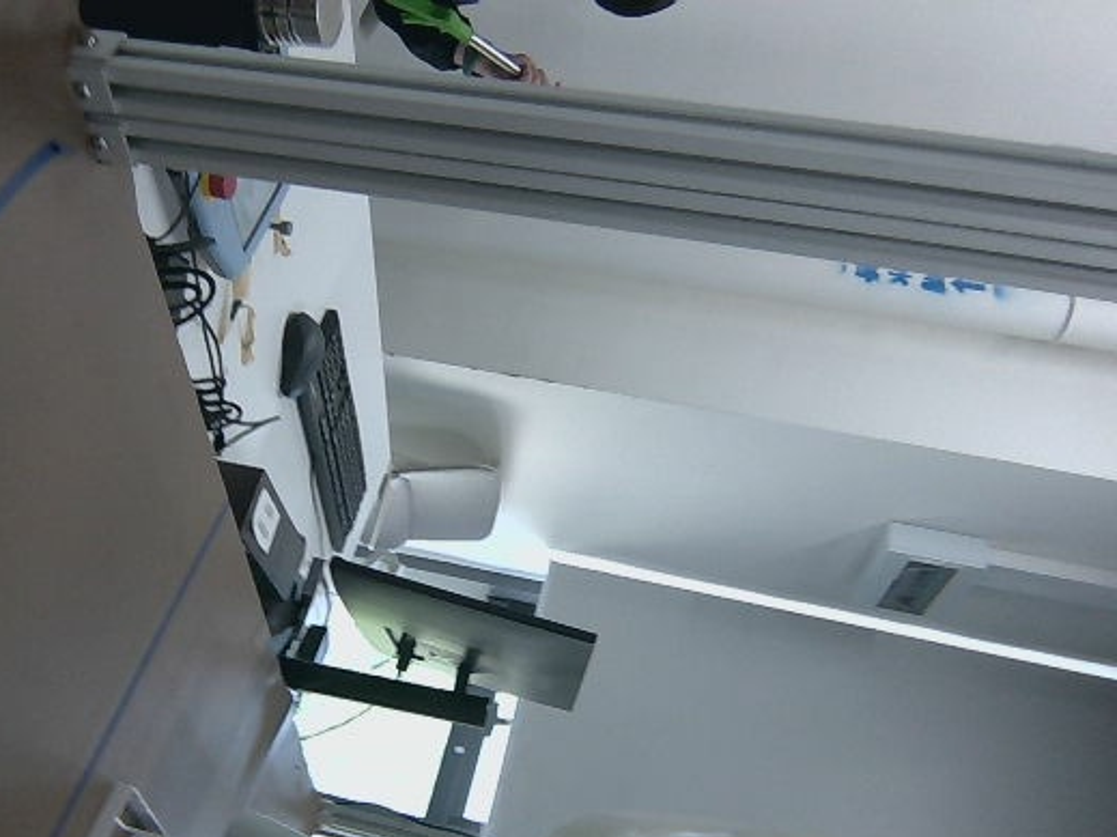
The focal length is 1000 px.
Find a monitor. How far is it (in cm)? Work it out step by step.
Location: (530, 657)
Endpoints: (343, 603), (583, 673)
Span in pixels = sqrt((583 - 343)^2 + (673 - 603)^2) = 250 px
Real span ≈ 30.8 cm
Distance = focal length * real span / span in pixels = 1000 * 30.8 / 250 = 123.2 cm
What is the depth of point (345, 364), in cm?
143.1
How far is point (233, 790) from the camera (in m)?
1.08
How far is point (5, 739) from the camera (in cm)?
61.2
